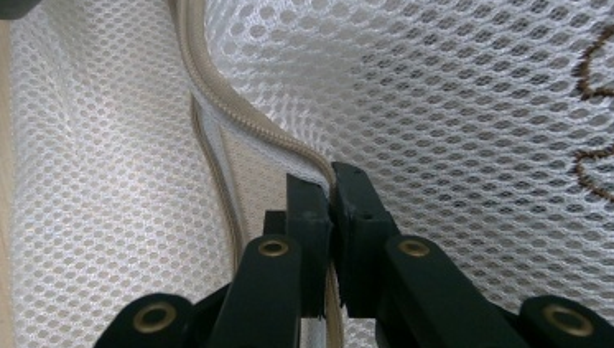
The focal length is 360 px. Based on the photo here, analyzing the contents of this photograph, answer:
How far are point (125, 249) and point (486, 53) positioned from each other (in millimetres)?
137

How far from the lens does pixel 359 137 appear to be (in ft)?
0.440

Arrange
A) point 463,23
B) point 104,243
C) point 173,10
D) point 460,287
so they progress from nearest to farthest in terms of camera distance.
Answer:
point 460,287, point 463,23, point 104,243, point 173,10

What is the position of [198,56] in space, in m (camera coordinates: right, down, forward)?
(-0.032, -0.034, 0.102)

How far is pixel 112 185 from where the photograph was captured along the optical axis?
0.133 metres

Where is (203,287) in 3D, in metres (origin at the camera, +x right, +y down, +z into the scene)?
(-0.038, 0.041, 0.129)

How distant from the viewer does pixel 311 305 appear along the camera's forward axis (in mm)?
80

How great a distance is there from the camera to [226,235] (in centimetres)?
13.6

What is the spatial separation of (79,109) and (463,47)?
0.141m

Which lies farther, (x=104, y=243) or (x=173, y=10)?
(x=173, y=10)

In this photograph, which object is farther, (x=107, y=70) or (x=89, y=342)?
(x=107, y=70)

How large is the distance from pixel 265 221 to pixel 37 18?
0.136m

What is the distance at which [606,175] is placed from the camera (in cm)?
11.2

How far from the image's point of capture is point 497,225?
13.3cm

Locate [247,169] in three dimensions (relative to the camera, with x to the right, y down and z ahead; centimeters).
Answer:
(-2.4, -0.2, 14.2)

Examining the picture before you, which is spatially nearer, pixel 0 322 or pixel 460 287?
pixel 460 287

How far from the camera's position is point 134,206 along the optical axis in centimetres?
13.2

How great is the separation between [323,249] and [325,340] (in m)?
0.027

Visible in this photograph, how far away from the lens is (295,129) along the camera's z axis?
135mm

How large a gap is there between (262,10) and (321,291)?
3.33 inches

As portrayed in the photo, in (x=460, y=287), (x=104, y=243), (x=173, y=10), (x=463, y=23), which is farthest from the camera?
(x=173, y=10)

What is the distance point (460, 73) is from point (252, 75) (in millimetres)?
68

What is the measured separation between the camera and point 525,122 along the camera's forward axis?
114 millimetres
